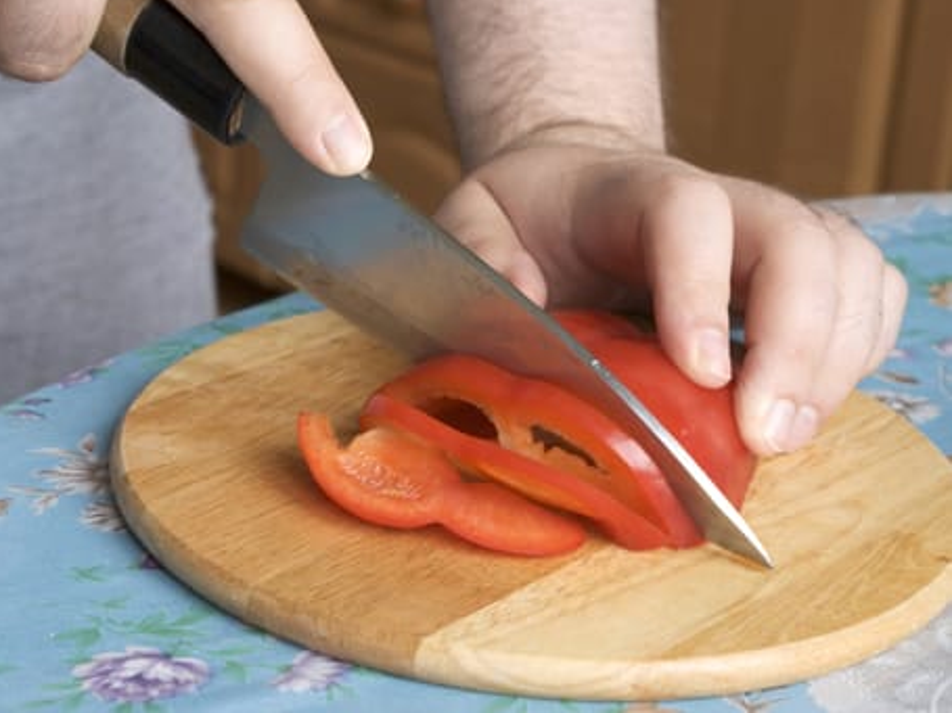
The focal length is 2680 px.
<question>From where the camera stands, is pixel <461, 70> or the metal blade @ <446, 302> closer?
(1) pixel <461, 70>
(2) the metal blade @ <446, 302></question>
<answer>2</answer>
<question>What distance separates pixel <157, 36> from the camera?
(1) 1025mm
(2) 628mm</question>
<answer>2</answer>
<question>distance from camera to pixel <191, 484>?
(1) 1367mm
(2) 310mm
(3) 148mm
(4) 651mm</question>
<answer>4</answer>
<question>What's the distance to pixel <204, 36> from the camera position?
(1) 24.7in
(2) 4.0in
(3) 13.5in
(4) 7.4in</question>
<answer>1</answer>
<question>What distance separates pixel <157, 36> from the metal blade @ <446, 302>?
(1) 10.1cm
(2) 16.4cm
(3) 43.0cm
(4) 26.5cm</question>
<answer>1</answer>
